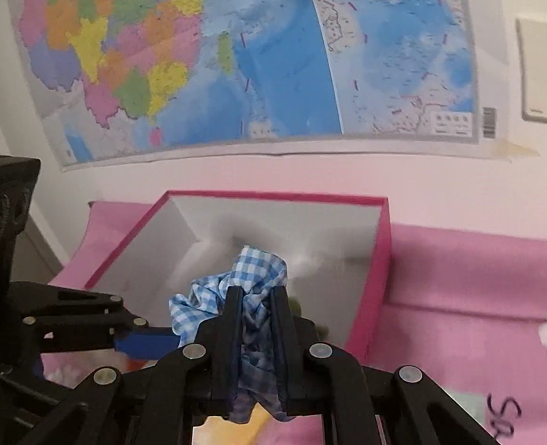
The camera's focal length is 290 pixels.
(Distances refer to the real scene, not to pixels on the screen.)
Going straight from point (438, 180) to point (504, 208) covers eight centimetres.
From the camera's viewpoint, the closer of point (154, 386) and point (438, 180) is point (154, 386).
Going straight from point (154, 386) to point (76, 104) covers fifty-nine centimetres.
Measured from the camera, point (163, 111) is thirty-six centimetres away.
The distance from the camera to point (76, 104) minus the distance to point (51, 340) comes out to thirty-four centimetres.
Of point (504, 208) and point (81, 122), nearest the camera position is point (504, 208).
